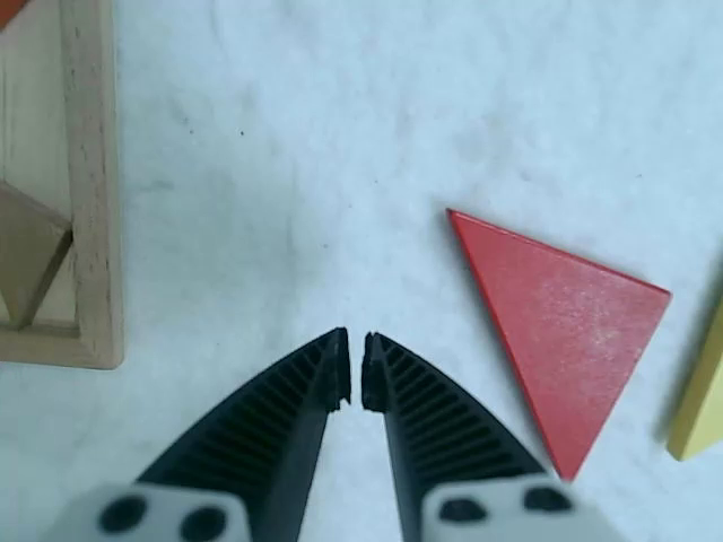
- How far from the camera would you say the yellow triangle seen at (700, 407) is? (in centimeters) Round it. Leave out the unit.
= 15
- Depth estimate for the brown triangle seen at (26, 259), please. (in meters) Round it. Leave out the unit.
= 0.15
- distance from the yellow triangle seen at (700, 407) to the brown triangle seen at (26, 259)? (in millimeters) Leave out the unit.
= 203
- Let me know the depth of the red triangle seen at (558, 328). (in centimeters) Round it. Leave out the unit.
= 15
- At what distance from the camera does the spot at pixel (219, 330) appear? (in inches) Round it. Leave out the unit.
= 6
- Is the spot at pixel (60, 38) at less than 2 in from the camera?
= no
